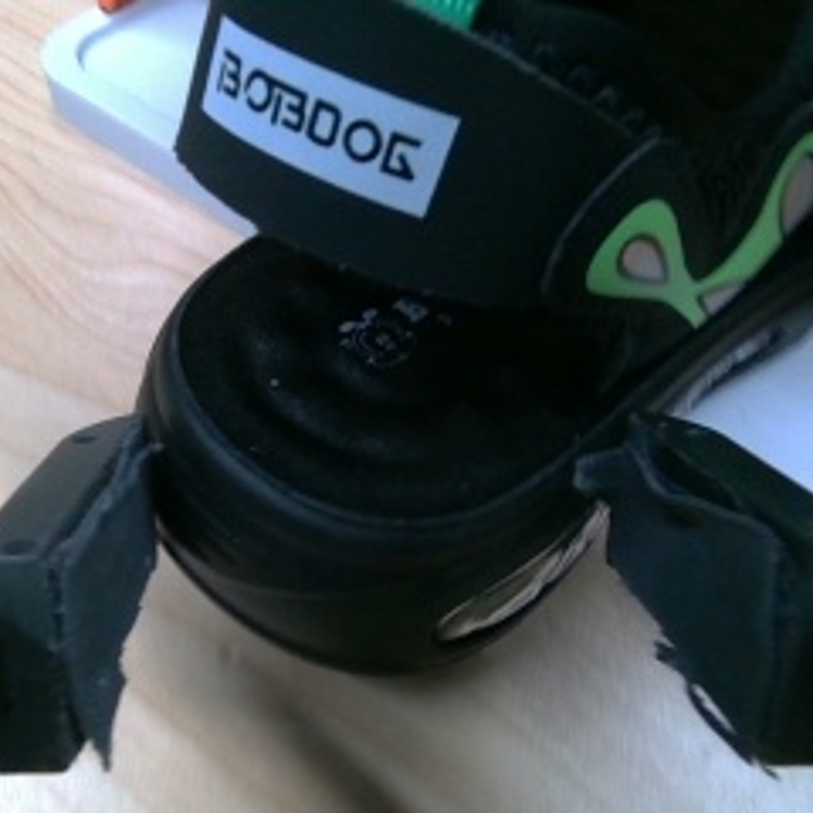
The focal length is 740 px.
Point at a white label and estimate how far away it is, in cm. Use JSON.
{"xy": [360, 137], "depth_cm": 8.0}
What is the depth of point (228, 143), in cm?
7.5
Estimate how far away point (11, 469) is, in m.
0.142
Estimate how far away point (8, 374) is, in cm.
15.5
